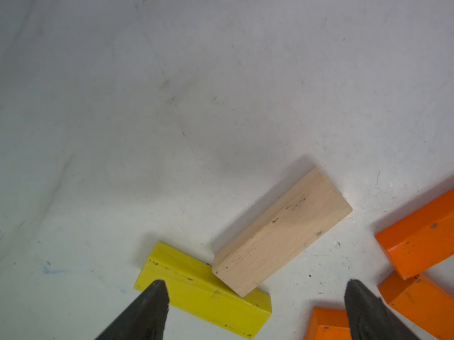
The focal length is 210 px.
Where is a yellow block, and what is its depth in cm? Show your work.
Position in the image: (200, 295)
Endpoints: (145, 264), (265, 321)
Size in the image = √((265 − 145)² + (321 − 264)²) = 133 px
True size ≈ 8.8 cm
Distance = focal length × true size / size in the image = 210 × 8.8 / 133 = 13.9 cm
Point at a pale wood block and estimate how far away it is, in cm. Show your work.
Position in the image: (311, 207)
Endpoints: (225, 283), (335, 187)
Size in the image = √((335 − 225)² + (283 − 187)²) = 146 px
True size ≈ 8.8 cm
Distance = focal length × true size / size in the image = 210 × 8.8 / 146 = 12.7 cm
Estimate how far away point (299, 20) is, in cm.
10.3
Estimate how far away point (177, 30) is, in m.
0.105
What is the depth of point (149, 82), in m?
0.112
